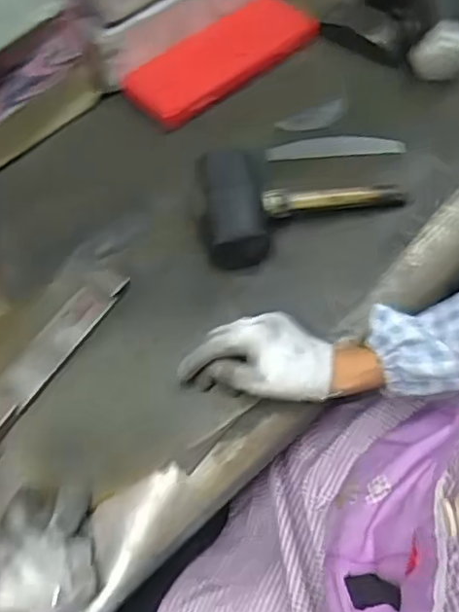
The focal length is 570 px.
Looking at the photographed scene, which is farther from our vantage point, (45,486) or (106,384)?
(106,384)

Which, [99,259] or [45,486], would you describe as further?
[99,259]

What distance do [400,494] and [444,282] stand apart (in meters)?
0.239

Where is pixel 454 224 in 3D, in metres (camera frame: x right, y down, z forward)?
(0.248, -0.091, 0.616)

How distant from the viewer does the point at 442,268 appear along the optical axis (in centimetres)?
60.7

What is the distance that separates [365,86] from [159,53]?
275 millimetres

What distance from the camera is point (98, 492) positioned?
0.502 metres

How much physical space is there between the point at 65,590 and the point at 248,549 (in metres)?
0.257

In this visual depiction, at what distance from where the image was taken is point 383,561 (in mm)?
451

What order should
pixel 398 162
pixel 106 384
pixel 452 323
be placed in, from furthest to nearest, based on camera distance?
pixel 398 162 > pixel 106 384 > pixel 452 323

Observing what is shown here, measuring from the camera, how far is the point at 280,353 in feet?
1.608

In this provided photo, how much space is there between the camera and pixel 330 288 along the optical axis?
1.927 ft

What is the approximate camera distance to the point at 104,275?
0.576 metres

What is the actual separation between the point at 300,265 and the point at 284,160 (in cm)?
14.5

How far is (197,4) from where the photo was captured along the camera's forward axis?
0.704m

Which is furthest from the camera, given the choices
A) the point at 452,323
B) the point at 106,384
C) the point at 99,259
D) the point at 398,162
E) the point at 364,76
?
the point at 364,76

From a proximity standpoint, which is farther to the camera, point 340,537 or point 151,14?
point 151,14

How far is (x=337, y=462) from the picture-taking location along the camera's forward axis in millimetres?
582

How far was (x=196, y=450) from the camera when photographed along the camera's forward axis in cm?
52.3

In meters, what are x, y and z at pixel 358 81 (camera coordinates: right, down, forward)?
(0.173, -0.300, 0.729)

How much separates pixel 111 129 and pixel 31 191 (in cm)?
11.8

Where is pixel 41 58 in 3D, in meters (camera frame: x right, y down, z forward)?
(-0.189, -0.249, 0.554)

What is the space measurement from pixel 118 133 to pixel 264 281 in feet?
0.866
